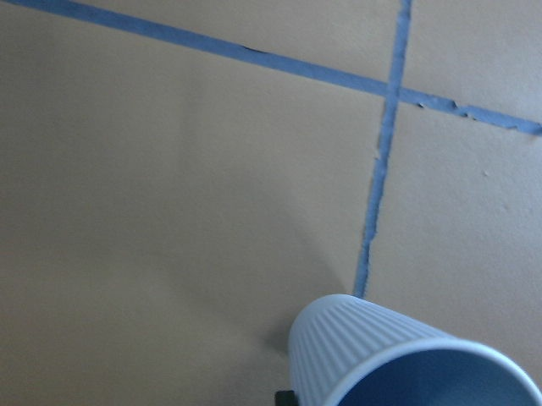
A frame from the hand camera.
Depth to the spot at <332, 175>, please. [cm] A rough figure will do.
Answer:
25
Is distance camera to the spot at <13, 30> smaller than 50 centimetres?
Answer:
Yes
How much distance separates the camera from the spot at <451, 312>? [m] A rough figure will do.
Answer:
0.27
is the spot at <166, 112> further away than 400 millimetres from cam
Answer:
No
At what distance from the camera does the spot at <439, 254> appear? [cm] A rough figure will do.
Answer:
27
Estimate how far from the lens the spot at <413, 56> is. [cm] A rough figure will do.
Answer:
27
